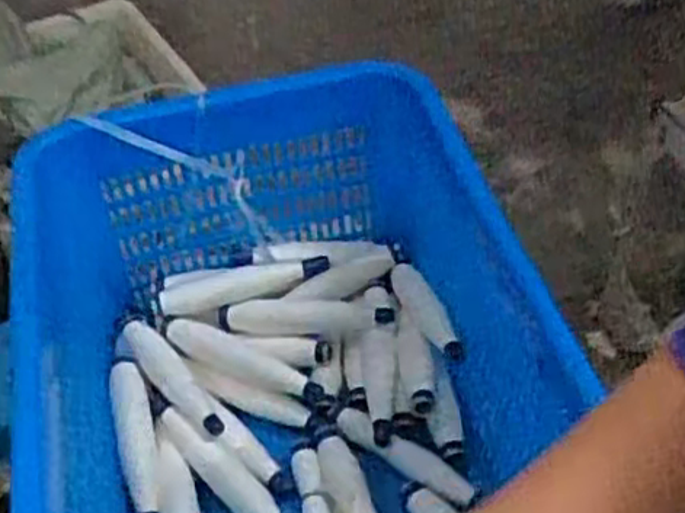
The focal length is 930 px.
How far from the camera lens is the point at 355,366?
102.2cm

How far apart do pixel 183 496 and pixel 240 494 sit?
0.06m

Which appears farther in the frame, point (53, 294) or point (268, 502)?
point (53, 294)

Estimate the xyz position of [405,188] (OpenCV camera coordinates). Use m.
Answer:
(0.073, -0.080, 1.082)

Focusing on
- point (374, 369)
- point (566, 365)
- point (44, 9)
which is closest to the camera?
point (566, 365)

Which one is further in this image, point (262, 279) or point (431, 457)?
point (262, 279)

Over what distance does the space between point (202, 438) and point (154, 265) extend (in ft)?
0.75

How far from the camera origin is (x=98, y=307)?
43.47 inches

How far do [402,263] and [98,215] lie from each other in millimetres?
350

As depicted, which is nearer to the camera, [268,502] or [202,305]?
[268,502]

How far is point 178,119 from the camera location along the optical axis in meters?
0.95

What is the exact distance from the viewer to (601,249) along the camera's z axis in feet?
5.85

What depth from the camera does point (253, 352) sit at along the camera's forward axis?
1045 millimetres

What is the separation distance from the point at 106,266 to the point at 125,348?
0.314 feet

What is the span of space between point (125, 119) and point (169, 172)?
8.5cm

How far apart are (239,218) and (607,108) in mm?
1764

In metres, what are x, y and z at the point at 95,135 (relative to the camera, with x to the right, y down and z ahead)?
(-0.250, -0.123, 0.949)

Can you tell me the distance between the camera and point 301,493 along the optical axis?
953mm

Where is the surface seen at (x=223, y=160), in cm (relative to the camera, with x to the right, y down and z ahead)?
(-12.9, -10.5, 101.0)

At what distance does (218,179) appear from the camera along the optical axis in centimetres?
102.9

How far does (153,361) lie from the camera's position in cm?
103.3

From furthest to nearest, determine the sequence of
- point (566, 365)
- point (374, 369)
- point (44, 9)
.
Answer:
point (44, 9)
point (374, 369)
point (566, 365)

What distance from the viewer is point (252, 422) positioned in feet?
3.32
